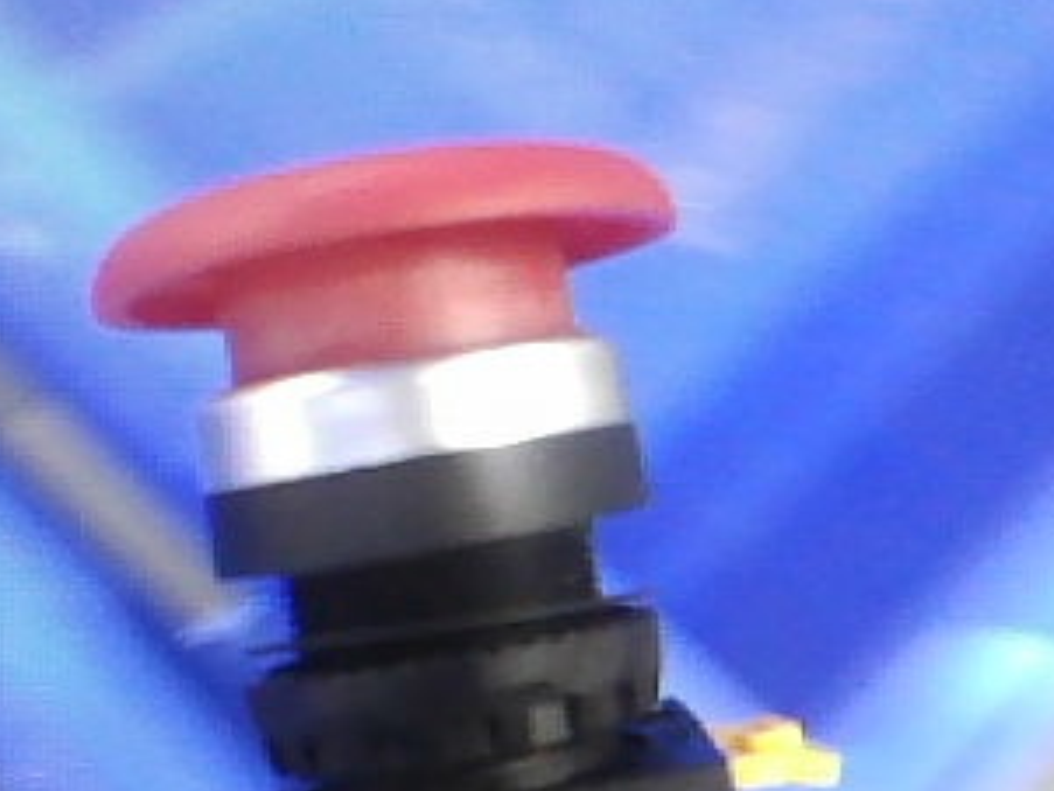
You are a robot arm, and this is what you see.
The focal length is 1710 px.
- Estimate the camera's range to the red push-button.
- The depth is 10.6 cm.
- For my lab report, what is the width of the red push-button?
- I'd put it at 1.2 cm.
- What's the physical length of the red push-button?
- close to 3.8 cm
